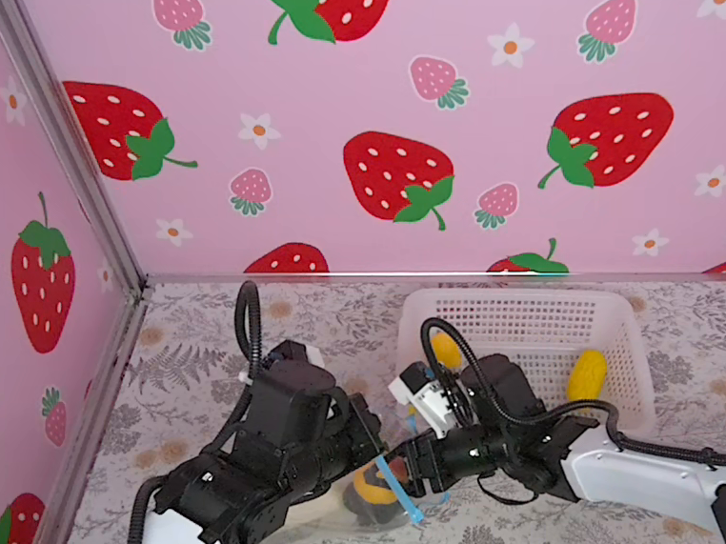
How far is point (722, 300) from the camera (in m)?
1.214
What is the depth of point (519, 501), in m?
0.793
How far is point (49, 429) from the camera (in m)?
1.014
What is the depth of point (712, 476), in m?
0.545
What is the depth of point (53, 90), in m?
0.973
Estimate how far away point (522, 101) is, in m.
1.022
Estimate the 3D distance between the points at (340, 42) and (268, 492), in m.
0.667
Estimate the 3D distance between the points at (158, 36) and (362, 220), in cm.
40.5
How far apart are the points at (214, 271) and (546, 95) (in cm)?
66.2
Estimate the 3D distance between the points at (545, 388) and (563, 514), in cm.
21.2
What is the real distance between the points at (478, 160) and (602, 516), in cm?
57.1
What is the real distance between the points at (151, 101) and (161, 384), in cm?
42.8
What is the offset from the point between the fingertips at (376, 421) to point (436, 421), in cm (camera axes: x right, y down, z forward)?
6.8, 0.2, 2.0
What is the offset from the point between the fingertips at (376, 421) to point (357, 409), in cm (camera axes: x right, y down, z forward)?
-1.0, -2.4, -10.9
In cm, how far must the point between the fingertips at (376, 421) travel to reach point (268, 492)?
24.7
